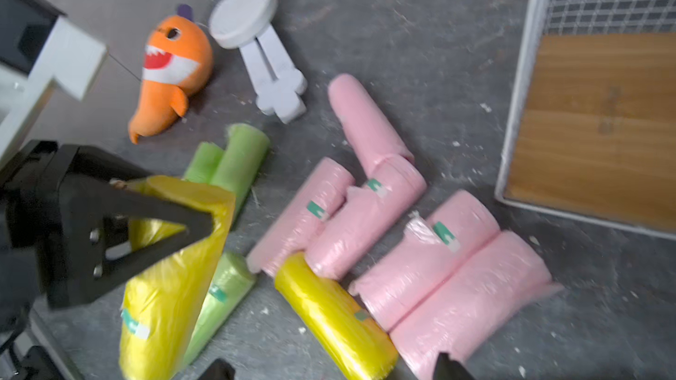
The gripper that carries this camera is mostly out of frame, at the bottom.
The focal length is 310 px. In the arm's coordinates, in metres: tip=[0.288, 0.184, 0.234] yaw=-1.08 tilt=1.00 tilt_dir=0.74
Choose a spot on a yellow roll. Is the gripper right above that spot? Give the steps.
Yellow roll: pixel (354, 340)
Where the gripper would land: (421, 374)
Gap right in the picture ≈ -0.054 m
Gap up in the picture ≈ 0.023 m
Picture right, in the arm's axes = (cos(yaw), sin(yaw)) = (cos(-1.08), sin(-1.08)) = (0.471, -0.882)
Picture up, in the arm's axes = (-sin(yaw), cos(yaw)) = (0.882, 0.471)
Move = gap right · picture right + gap up · picture up = -0.054 · (0.471, -0.882) + 0.023 · (0.882, 0.471) = (-0.005, 0.058) m
Goal = tip + move = (0.288, 0.184) + (-0.005, 0.058) = (0.283, 0.242) m
Length of the move = √((-0.005)² + 0.058²) = 0.058 m
Lined up (within 0.02 m)? 0.058 ≥ 0.02, so no
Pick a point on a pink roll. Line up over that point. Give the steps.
Pink roll: pixel (382, 200)
Where the gripper would land: (421, 374)
Gap right in the picture ≈ -0.022 m
Gap up in the picture ≈ 0.140 m
Picture right, in the arm's axes = (cos(yaw), sin(yaw)) = (cos(-1.08), sin(-1.08)) = (0.471, -0.882)
Picture up, in the arm's axes = (-sin(yaw), cos(yaw)) = (0.882, 0.471)
Move = gap right · picture right + gap up · picture up = -0.022 · (0.471, -0.882) + 0.140 · (0.882, 0.471) = (0.113, 0.085) m
Goal = tip + move = (0.288, 0.184) + (0.113, 0.085) = (0.401, 0.269) m
Length of the move = √(0.113² + 0.085²) = 0.141 m
Lined up before the move (within 0.02 m)? 0.141 ≥ 0.02, so no
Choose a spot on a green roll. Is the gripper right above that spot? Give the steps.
Green roll: pixel (232, 279)
Where the gripper would land: (421, 374)
Gap right in the picture ≈ -0.193 m
Gap up in the picture ≈ 0.083 m
Picture right, in the arm's axes = (cos(yaw), sin(yaw)) = (cos(-1.08), sin(-1.08)) = (0.471, -0.882)
Picture up, in the arm's axes = (-sin(yaw), cos(yaw)) = (0.882, 0.471)
Move = gap right · picture right + gap up · picture up = -0.193 · (0.471, -0.882) + 0.083 · (0.882, 0.471) = (-0.018, 0.209) m
Goal = tip + move = (0.288, 0.184) + (-0.018, 0.209) = (0.270, 0.393) m
Length of the move = √((-0.018)² + 0.209²) = 0.210 m
Lined up (within 0.02 m)? 0.210 ≥ 0.02, so no
